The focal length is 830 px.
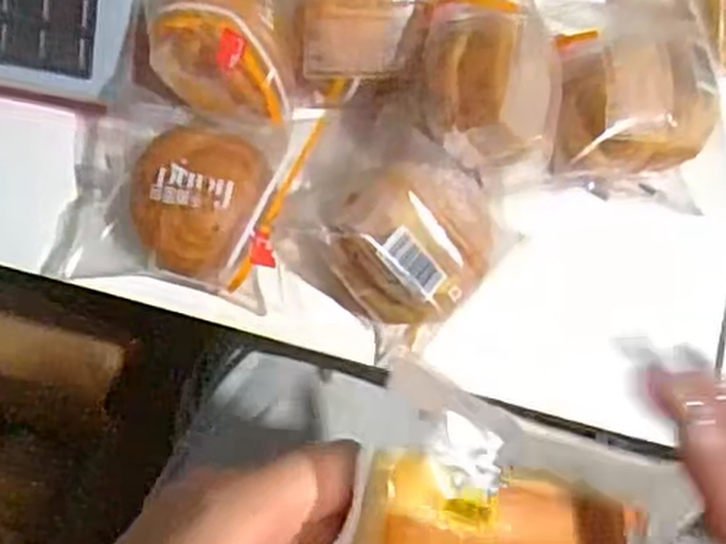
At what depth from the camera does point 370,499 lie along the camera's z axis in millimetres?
211

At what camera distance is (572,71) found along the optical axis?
0.465 m

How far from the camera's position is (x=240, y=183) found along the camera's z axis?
0.433 metres

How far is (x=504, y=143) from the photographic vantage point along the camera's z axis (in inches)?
16.85

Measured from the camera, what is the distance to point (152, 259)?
42.6 cm

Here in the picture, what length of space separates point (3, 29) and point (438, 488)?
370mm

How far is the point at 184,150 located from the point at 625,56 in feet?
0.748

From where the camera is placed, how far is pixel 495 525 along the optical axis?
212mm

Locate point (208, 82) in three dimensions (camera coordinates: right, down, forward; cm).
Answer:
(-8.1, -9.4, 43.7)

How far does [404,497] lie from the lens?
208 mm

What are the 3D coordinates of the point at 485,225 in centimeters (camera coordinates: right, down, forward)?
(6.0, -2.0, 44.3)

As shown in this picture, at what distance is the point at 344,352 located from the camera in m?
0.450

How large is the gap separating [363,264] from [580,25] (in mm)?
175

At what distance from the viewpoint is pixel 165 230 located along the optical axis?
423mm

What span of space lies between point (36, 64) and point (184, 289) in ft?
0.479

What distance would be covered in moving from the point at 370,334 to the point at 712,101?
8.20 inches

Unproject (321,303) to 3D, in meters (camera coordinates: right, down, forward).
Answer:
(-0.024, 0.019, 0.452)
